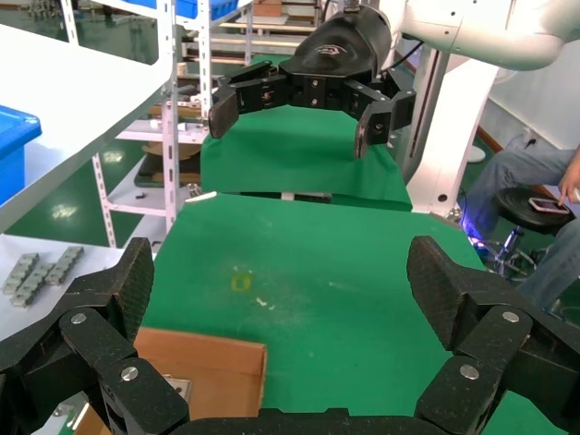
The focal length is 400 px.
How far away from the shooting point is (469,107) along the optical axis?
1824mm

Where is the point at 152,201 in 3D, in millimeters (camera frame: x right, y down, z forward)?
(-597, -68, 1696)

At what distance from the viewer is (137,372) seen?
3.32 inches

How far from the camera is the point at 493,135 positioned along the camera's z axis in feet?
12.189

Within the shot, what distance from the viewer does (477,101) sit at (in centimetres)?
180.3

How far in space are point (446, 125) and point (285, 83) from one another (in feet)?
5.672

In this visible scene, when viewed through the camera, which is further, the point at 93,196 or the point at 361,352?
the point at 93,196

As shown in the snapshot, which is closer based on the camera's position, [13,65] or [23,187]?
[23,187]

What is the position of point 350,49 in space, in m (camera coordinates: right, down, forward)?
(0.050, -0.141, 0.344)

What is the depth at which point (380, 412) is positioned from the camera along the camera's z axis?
0.504m

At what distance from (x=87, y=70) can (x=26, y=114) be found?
1.009ft

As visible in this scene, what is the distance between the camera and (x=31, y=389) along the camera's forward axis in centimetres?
9.0

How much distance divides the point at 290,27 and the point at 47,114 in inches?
124.78

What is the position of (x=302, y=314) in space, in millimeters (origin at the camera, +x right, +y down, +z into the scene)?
(18, 151, 628)

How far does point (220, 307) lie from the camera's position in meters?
0.617

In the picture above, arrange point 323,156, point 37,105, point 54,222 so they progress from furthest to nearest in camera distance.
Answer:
point 54,222
point 323,156
point 37,105

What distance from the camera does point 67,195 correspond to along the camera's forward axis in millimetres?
2310

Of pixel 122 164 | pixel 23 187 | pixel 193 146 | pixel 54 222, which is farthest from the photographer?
pixel 122 164

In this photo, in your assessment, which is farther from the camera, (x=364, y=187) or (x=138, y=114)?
(x=364, y=187)

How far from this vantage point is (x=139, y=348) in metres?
0.507

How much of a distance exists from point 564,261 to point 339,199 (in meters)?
1.003

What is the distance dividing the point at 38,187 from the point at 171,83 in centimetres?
37.4

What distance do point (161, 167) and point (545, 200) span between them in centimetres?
178.6
